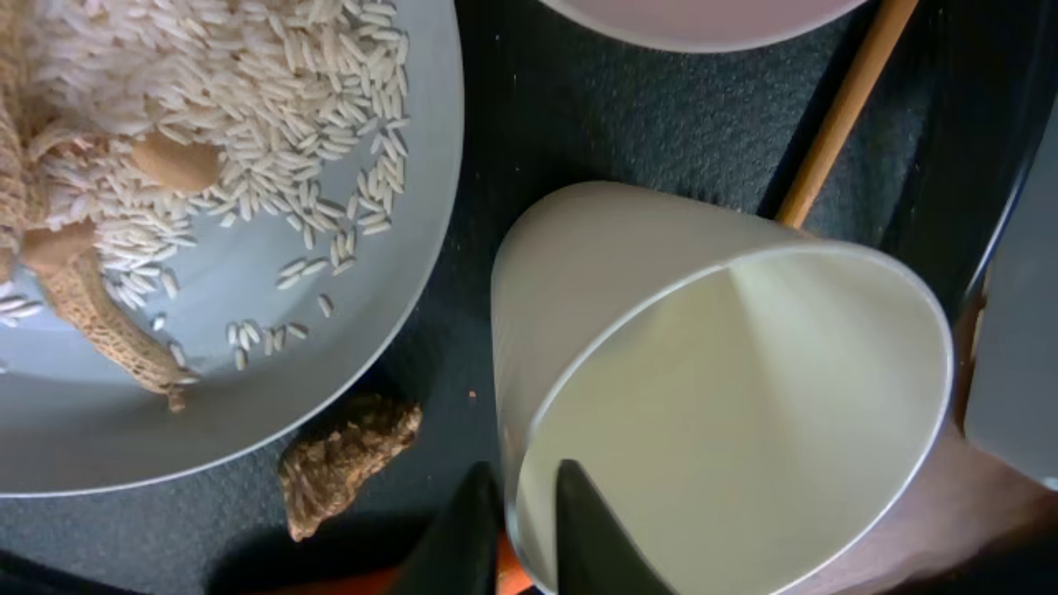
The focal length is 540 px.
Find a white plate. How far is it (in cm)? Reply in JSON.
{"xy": [93, 438], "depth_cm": 14.0}
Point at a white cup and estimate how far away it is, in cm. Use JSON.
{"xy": [751, 437], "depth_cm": 12.6}
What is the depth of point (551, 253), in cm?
11.2
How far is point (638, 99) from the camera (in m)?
0.144
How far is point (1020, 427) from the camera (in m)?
0.210
